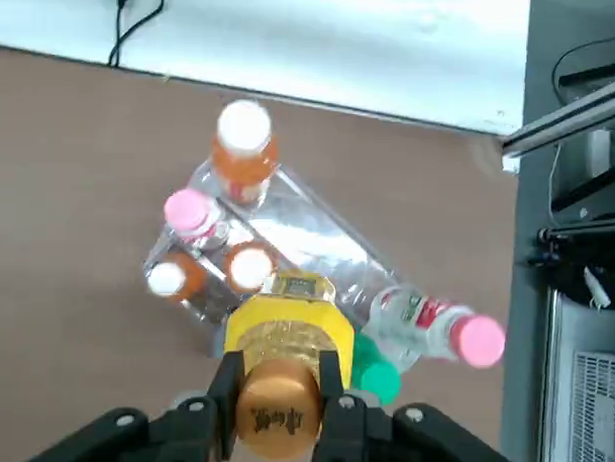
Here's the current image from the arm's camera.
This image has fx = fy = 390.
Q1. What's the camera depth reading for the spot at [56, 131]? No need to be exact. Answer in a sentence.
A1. The spot at [56, 131] has a depth from the camera of 25 in.

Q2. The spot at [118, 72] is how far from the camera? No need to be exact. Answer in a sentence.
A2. The spot at [118, 72] lies at roughly 26 in from the camera.

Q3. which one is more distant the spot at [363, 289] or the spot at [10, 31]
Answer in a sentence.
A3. Of the pair the spot at [363, 289] and the spot at [10, 31], the one farther out is the spot at [10, 31].

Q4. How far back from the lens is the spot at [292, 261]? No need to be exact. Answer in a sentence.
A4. From the viewpoint of this photo, the spot at [292, 261] is 19 in away.

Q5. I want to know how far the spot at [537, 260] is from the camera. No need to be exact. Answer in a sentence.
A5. The depth of the spot at [537, 260] is 59 in.

